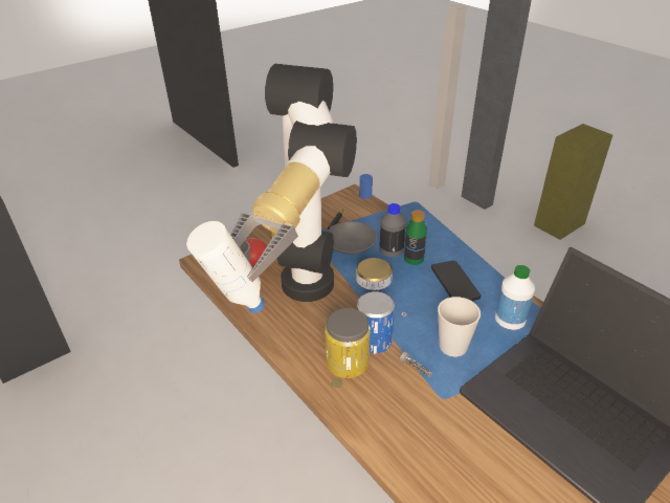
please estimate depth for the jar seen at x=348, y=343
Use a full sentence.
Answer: Measured from the camera, the jar seen at x=348, y=343 is 103cm away.
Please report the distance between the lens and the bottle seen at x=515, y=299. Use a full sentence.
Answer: The bottle seen at x=515, y=299 appears at a camera distance of 114cm.
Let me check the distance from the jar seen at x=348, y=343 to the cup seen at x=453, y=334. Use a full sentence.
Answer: In the real scene, the jar seen at x=348, y=343 and the cup seen at x=453, y=334 are separated by 21cm, point to point.
